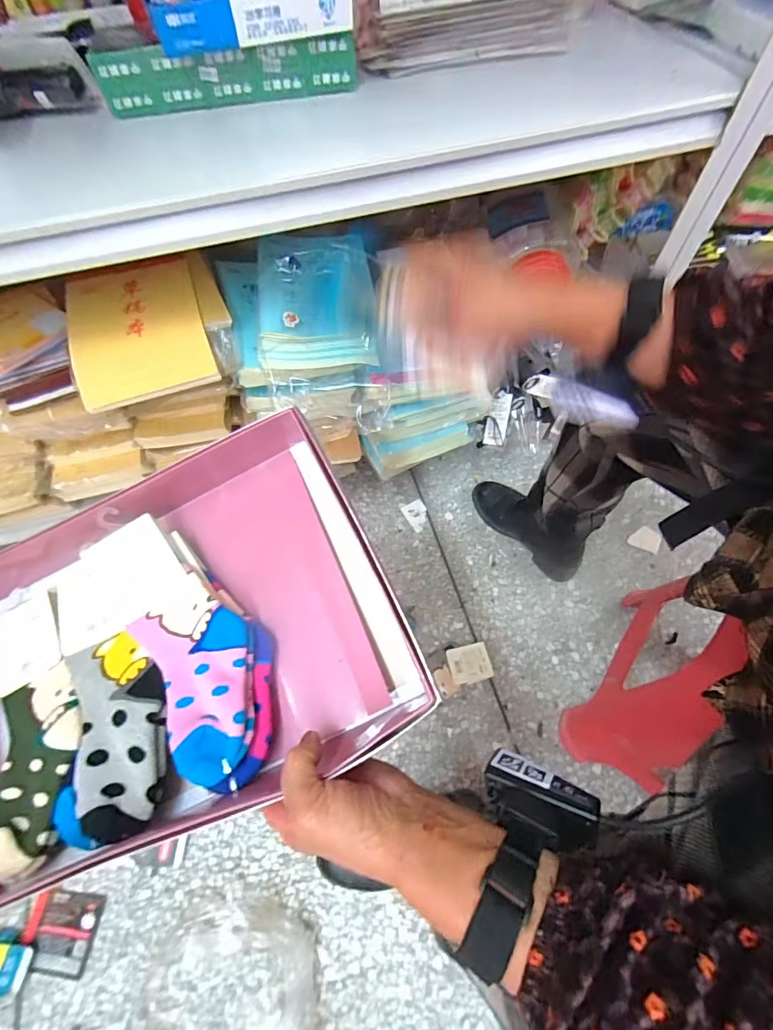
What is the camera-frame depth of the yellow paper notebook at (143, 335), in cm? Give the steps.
Edge pixels: (68, 352), (201, 316)
Physical size across the view ≈ 19.6 cm
Size in pixels = √((201 - 68)² + (352 - 316)²) = 138 px
Focal length ≈ 430 px
Depth = focal length × physical size / size in pixels = 430 × 19.6 / 138 = 61.1 cm
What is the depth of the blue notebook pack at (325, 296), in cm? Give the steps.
Edge pixels: (318, 237), (317, 371)
Physical size across the view ≈ 20.5 cm
Size in pixels = √((318 - 317)² + (371 - 237)²) = 134 px
Depth = focal length × physical size / size in pixels = 430 × 20.5 / 134 = 65.8 cm
